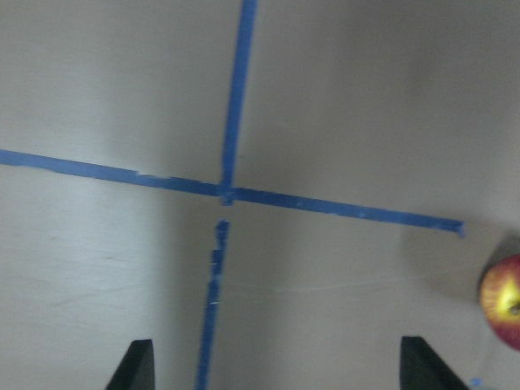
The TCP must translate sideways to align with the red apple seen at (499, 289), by seven inches to the right.
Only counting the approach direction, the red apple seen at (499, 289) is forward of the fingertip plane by six inches.
